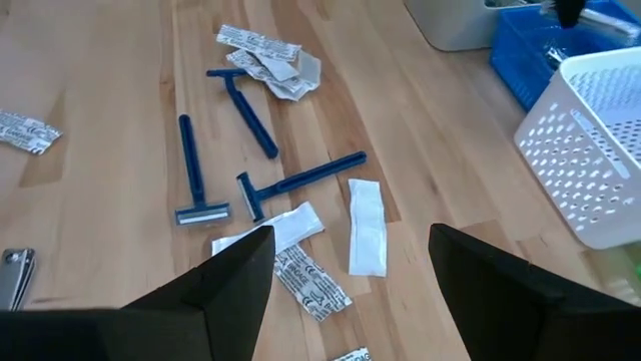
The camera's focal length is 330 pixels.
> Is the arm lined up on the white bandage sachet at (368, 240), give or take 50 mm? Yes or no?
no
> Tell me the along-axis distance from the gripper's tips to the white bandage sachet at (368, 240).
About 125 mm, forward only.
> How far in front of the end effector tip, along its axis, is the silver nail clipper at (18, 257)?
It's 92 mm.
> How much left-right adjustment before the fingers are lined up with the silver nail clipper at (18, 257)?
About 223 mm left.
